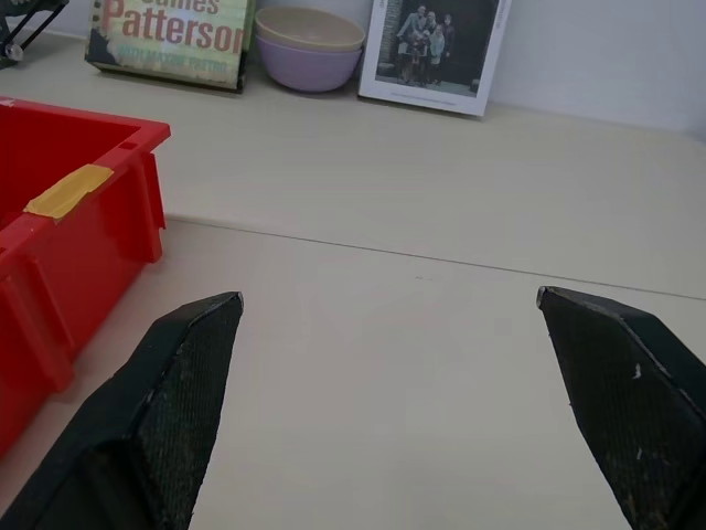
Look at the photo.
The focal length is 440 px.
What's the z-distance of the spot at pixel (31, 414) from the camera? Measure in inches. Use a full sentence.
The range from the camera to the spot at pixel (31, 414) is 6.8 inches.
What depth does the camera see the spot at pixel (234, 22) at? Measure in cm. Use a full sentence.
The spot at pixel (234, 22) lies at roughly 47.3 centimeters from the camera.
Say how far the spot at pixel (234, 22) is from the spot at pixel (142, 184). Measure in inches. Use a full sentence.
As the crow flies, the spot at pixel (234, 22) to the spot at pixel (142, 184) is 13.7 inches.
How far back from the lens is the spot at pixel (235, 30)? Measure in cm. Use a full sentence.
The range from the camera to the spot at pixel (235, 30) is 47.4 centimeters.
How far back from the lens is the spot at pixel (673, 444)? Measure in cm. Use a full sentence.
Seen from the camera, the spot at pixel (673, 444) lies at a depth of 6.2 centimeters.
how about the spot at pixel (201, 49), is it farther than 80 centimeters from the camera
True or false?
false
